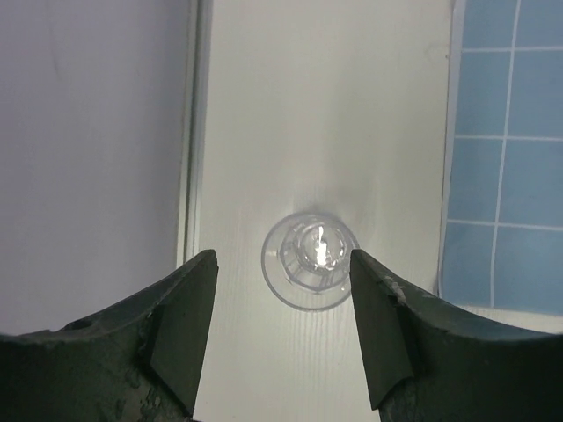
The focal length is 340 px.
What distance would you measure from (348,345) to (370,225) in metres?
0.13

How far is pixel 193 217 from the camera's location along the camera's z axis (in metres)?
0.41

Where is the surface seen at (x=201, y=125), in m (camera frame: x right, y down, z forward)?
(-0.098, -0.098, 0.394)

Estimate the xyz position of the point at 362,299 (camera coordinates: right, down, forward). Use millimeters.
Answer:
(27, 31, 121)

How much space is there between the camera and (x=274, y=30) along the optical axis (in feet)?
1.20

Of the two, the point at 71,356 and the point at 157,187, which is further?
the point at 157,187

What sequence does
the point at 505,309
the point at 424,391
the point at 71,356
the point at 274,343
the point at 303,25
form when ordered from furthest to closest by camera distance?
the point at 274,343, the point at 303,25, the point at 505,309, the point at 424,391, the point at 71,356

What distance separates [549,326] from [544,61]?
0.25 m

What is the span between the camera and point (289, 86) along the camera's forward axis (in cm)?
36.6

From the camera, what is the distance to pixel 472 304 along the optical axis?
1.102 feet

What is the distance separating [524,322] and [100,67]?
1.510 feet

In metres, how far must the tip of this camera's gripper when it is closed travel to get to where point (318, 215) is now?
0.22

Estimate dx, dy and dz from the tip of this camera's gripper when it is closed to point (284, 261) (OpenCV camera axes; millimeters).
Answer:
(0, 37, 227)

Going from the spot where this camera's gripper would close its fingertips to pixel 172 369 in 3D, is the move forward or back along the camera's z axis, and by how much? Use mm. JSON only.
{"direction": "back", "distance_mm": 60}

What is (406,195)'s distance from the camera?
0.34 meters

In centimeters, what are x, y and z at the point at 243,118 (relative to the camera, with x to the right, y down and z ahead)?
(-4.8, -10.2, 37.9)

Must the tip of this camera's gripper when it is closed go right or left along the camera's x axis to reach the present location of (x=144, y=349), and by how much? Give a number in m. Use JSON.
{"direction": "left", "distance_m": 0.028}

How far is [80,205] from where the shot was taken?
0.978ft

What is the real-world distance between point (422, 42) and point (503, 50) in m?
0.07

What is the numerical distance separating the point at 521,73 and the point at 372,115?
0.457 ft

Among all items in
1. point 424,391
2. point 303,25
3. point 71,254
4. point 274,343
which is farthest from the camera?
point 274,343

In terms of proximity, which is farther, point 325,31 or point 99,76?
point 325,31

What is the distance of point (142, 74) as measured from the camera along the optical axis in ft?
1.16

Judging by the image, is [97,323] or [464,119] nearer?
[97,323]

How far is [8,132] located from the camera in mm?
233

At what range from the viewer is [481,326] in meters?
0.07

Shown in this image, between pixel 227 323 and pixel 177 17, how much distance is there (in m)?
0.36
